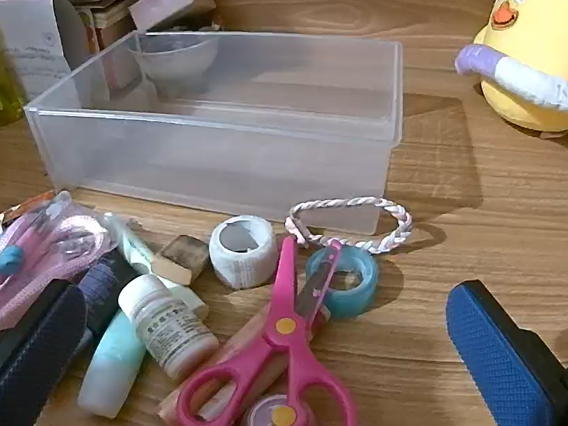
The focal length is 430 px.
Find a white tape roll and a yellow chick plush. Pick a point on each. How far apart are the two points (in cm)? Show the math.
White tape roll: pixel (243, 244), depth ≈ 24.4 cm
Yellow chick plush: pixel (544, 53), depth ≈ 27.5 cm
Offset across the image ≈ 26.6 cm
Depth offset = 27.5 - 24.4 = 3.1 cm
Distance = √(offset across the image² + depth offset²) = √(26.6² + 3.1²) = 26.8 cm
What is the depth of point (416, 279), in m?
0.23
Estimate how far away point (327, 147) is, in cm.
23.0
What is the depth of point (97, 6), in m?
0.39
